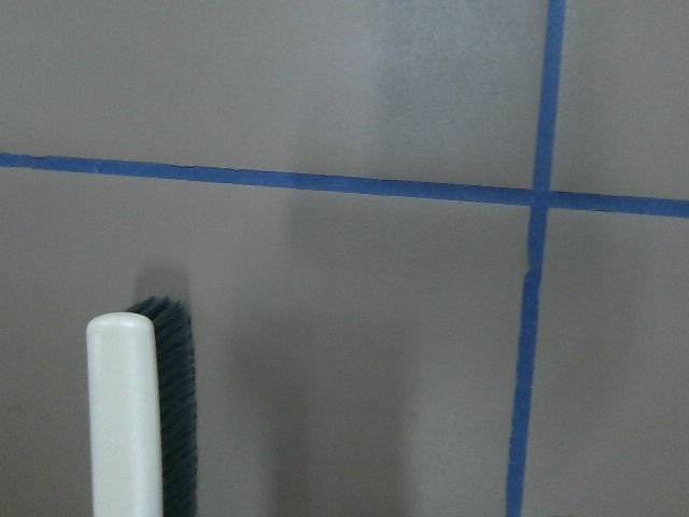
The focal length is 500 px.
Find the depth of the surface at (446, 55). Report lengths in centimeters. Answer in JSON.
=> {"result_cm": 30.0}
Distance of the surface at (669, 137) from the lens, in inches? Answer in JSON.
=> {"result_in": 11.2}
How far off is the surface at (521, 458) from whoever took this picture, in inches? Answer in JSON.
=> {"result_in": 11.6}
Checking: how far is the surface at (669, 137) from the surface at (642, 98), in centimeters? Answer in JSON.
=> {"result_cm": 2.7}
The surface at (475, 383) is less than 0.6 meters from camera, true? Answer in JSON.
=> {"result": true}
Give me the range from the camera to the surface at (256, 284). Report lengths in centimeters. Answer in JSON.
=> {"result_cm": 31.6}
